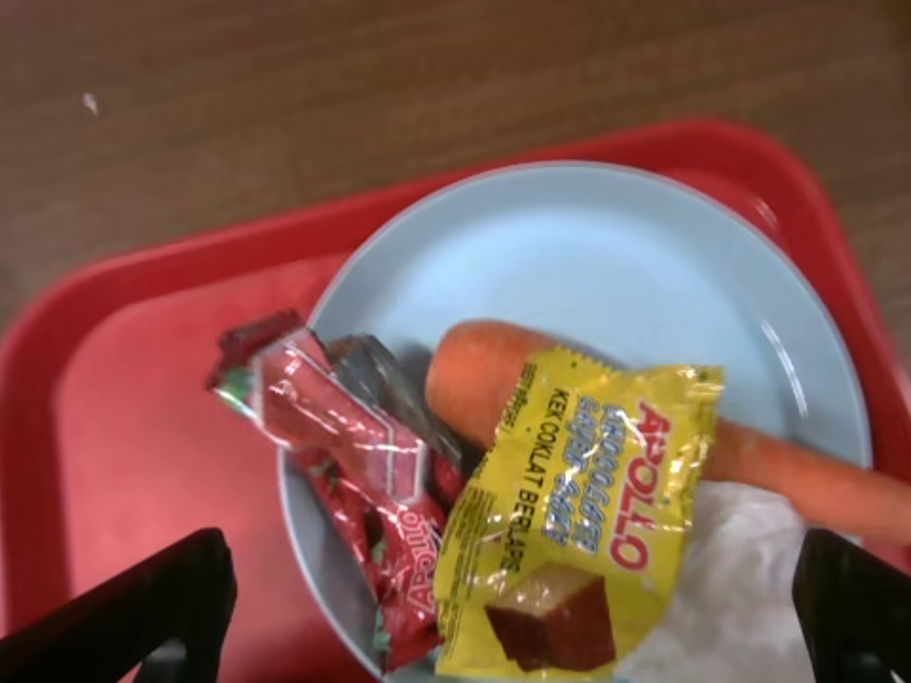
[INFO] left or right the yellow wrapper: Right
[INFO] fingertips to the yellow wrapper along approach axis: 37mm
